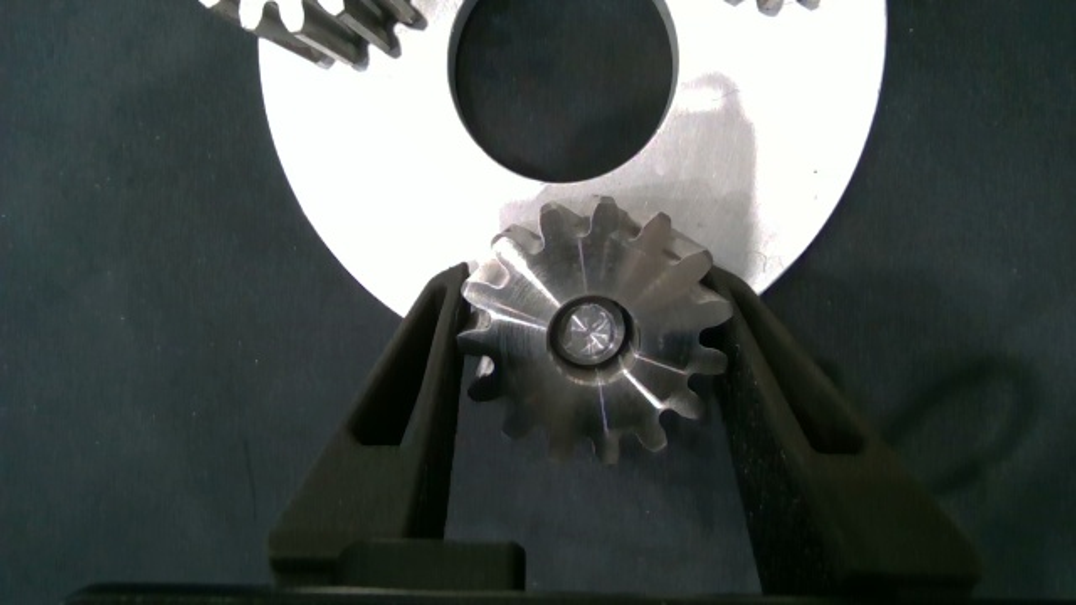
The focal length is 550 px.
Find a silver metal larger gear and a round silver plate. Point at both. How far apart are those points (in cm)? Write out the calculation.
Silver metal larger gear: pixel (589, 296), depth ~ 9.9 cm
Round silver plate: pixel (742, 168), depth ~ 12.3 cm
Offset across the image ~ 4.7 cm
Depth offset = 12.3 - 9.9 = 2.4 cm
Straight-line distance = sqrt(offset across the image**2 + depth offset**2) = sqrt(4.7**2 + 2.4**2) = 5.3 cm
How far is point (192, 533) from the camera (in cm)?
15.8
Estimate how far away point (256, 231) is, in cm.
13.8
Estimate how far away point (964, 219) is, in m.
0.130
